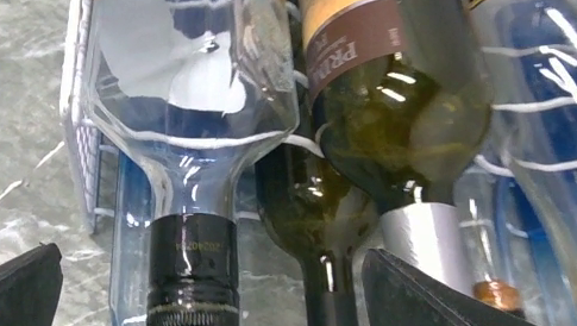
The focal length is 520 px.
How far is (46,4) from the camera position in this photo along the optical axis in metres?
0.370

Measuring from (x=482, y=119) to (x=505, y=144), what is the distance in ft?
0.195

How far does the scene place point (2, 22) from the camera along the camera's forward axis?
35.3 centimetres

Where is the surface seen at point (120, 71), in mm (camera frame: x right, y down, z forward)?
(-62, -33, 187)

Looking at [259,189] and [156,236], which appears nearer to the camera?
[156,236]

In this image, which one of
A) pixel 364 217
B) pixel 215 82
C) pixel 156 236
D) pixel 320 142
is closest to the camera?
pixel 156 236

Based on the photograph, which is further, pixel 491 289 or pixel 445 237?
pixel 491 289

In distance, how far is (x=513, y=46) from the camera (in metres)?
0.260

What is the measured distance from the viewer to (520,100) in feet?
0.852

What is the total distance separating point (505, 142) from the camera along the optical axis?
0.876ft

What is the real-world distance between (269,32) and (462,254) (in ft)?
0.357

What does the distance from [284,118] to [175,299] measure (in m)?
0.079

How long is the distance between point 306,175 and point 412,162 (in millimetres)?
96

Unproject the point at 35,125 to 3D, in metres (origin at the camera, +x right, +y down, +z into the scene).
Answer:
(-0.168, -0.025, 0.326)

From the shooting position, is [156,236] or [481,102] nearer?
[156,236]

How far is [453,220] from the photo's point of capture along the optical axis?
7.92 inches

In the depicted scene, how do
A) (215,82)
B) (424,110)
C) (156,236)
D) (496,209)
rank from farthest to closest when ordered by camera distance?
(496,209) > (424,110) > (215,82) > (156,236)

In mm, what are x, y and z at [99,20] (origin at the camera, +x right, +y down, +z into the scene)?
(-71, -53, 190)

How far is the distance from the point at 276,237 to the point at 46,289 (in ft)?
0.584

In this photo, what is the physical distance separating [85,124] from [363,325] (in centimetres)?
22.0

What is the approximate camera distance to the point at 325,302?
277 mm

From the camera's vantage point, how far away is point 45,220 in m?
0.301

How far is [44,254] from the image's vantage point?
0.429 feet
